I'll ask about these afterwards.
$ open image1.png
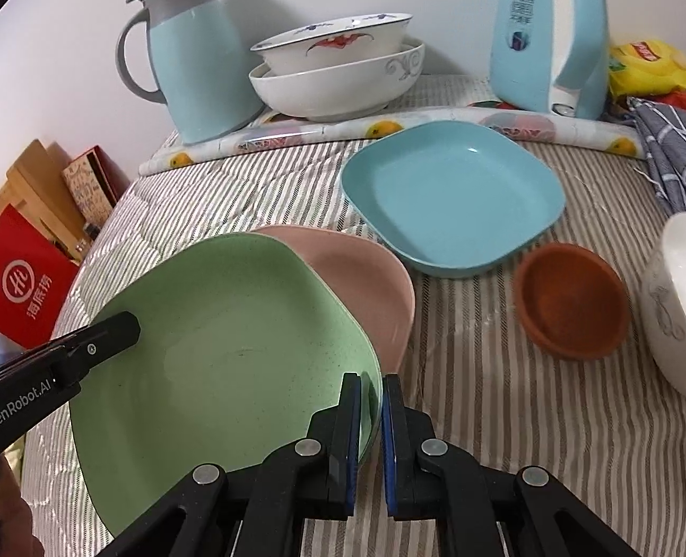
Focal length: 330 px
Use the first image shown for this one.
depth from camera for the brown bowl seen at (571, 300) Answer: 0.158 m
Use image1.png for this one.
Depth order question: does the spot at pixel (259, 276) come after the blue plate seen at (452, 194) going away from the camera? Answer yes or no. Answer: no
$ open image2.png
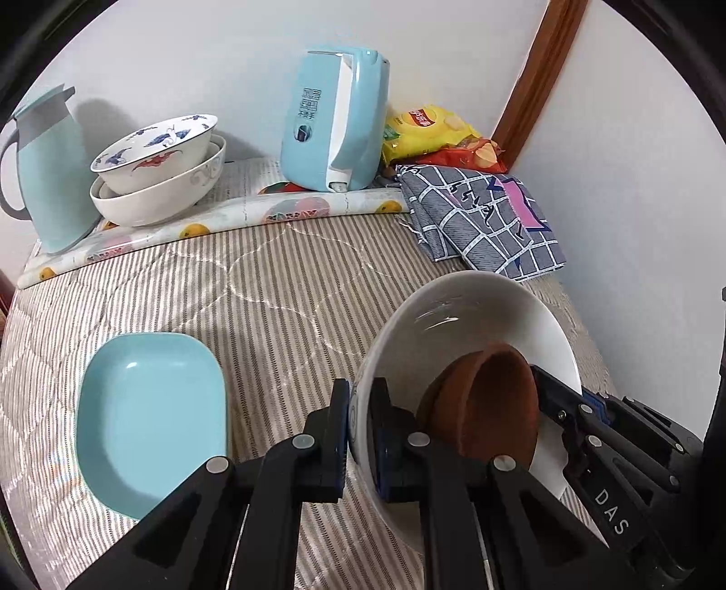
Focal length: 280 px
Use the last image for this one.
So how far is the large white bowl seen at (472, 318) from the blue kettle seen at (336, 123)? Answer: 0.277 m
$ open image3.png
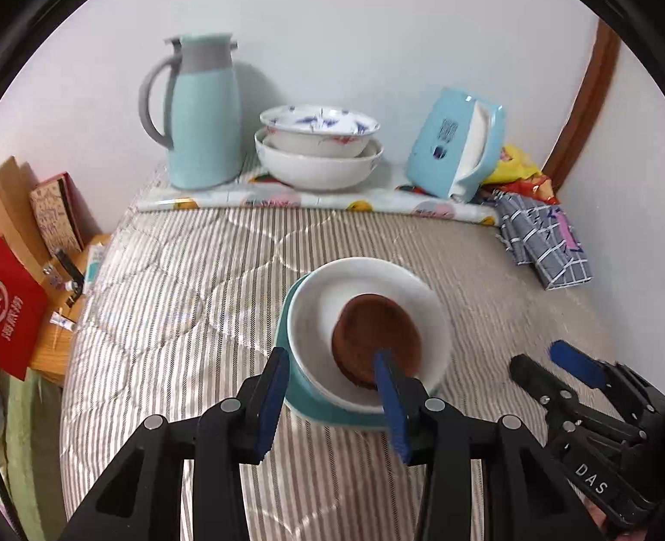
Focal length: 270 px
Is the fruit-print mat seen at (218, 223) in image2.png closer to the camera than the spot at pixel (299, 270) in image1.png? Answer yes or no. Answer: no
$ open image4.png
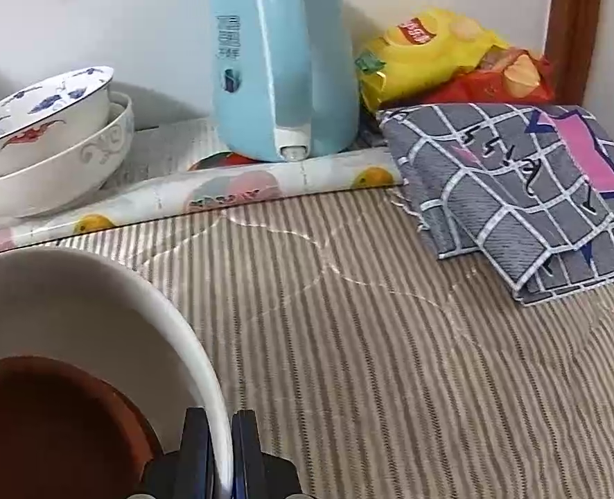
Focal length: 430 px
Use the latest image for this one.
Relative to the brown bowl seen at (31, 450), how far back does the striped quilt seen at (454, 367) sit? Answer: 0.167 m
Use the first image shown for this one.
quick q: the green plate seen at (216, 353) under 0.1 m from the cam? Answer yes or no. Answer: no
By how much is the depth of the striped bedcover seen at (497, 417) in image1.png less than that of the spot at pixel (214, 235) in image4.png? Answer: 0.197 m
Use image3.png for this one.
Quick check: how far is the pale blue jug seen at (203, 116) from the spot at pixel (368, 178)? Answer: 0.291 m
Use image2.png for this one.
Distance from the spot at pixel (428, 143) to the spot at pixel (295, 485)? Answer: 0.464 m
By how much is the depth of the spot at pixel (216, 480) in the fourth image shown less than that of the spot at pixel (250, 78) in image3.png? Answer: 0.274 m
